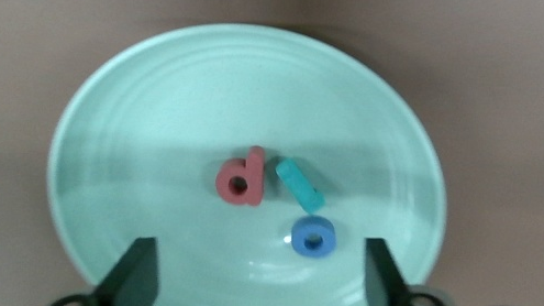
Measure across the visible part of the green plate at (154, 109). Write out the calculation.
True span ≈ 19.5 cm
Edge pixels: (47, 187), (444, 187)
Span in the image = 444 − 47 = 397 px
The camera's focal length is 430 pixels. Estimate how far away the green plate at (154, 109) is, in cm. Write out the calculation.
Depth = focal length × true span ÷ span in the image = 430 × 19.5 ÷ 397 = 21.1 cm
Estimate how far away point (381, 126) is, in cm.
20.7
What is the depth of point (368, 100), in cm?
20.1
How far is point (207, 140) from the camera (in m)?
0.224
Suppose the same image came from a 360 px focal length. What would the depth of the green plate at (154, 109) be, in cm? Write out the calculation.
Depth = focal length × true span ÷ span in the image = 360 × 19.5 ÷ 397 = 17.7 cm
